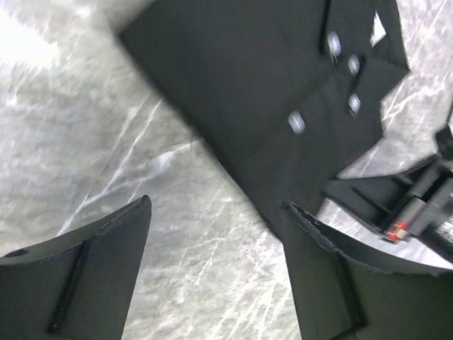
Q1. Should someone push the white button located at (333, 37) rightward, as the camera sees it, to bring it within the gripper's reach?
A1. no

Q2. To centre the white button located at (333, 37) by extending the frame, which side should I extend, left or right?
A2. right

